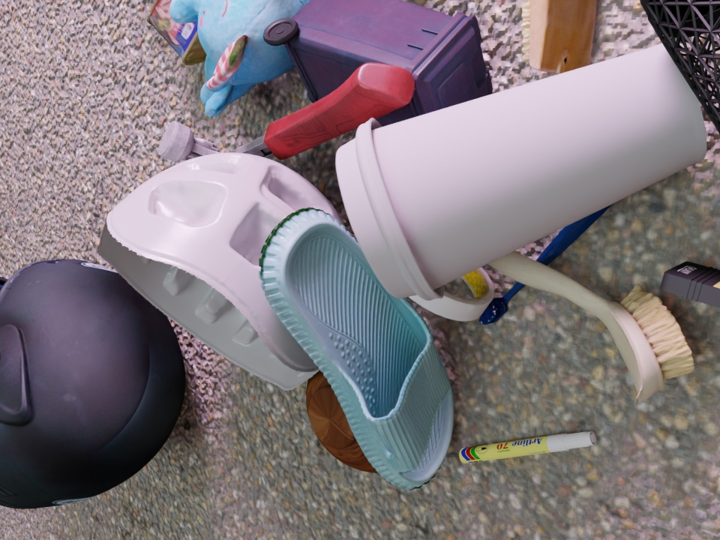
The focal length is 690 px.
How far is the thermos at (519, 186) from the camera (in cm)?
46.5
